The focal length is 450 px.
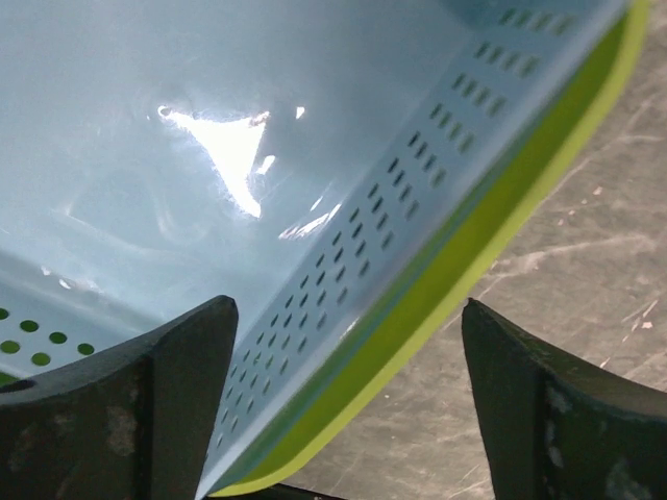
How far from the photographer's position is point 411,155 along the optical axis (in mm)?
194

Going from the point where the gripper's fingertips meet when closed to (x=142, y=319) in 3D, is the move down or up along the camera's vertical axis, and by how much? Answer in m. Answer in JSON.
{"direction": "down", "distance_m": 0.023}

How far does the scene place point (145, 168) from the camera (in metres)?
0.233

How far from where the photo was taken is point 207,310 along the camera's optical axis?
128 mm

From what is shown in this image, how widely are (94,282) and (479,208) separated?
0.702 feet

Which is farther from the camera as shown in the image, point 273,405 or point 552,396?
point 273,405

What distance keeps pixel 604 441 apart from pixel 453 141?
12.3 cm

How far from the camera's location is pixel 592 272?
0.307m

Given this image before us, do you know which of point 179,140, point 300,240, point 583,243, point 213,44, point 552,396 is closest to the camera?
point 552,396

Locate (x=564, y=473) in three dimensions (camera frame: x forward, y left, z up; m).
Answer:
(0.069, -0.037, -0.036)

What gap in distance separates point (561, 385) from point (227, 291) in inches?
8.70

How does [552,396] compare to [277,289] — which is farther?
[277,289]

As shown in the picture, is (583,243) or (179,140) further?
(583,243)

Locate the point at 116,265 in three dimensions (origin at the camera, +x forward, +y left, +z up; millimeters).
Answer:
(258, 120, -8)

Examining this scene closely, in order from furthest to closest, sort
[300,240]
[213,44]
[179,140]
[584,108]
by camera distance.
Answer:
1. [300,240]
2. [179,140]
3. [213,44]
4. [584,108]

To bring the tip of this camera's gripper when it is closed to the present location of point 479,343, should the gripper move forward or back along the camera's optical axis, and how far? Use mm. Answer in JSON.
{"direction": "back", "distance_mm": 28}

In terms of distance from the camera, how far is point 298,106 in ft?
0.742

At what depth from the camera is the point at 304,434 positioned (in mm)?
255

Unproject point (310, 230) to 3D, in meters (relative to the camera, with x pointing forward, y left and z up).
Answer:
(0.254, 0.013, 0.011)

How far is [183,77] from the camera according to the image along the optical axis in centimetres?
21.3

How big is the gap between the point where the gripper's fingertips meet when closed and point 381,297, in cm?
2.1

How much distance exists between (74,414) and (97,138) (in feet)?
0.624

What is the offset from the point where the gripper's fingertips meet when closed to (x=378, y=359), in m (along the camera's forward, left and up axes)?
(0.084, -0.019, -0.039)

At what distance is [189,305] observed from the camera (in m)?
0.274

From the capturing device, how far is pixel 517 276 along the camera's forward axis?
30.5cm

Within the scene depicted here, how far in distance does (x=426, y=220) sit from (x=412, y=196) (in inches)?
0.93

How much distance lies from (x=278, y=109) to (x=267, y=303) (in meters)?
0.113
